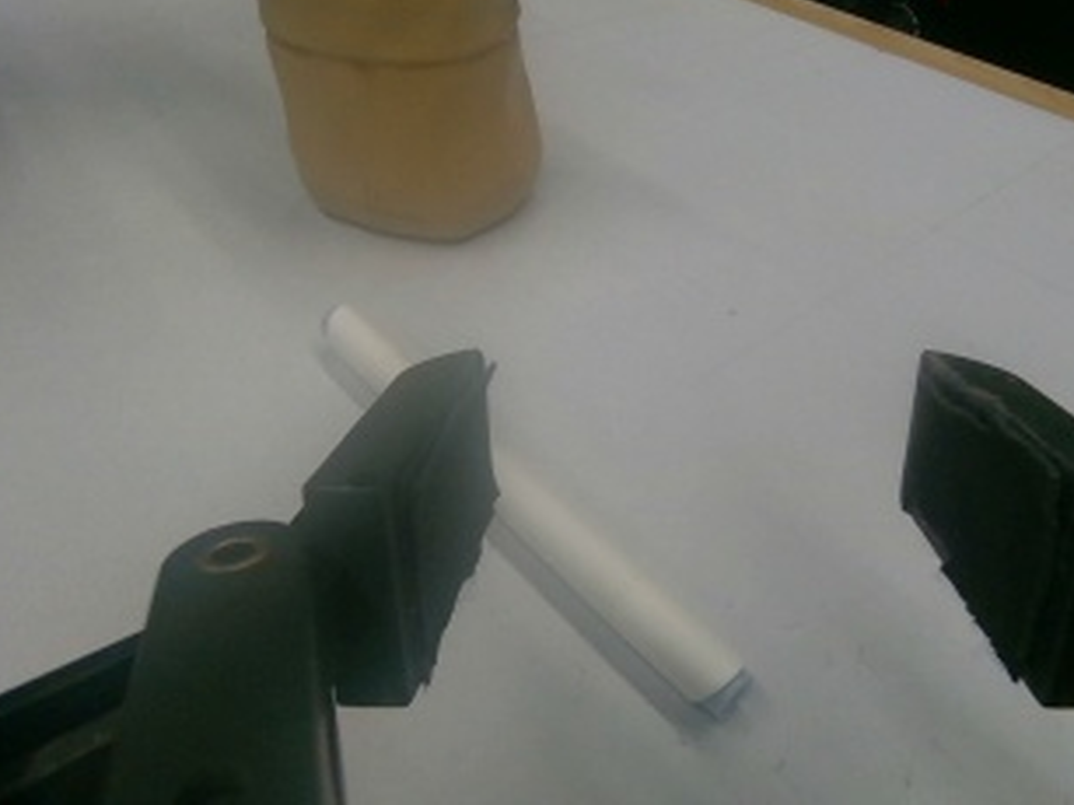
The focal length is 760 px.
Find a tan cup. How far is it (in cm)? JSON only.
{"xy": [397, 43], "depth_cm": 21.0}
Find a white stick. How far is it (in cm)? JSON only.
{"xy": [669, 638], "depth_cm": 14.3}
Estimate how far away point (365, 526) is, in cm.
6.8
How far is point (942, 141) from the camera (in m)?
0.34
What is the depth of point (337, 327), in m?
0.20
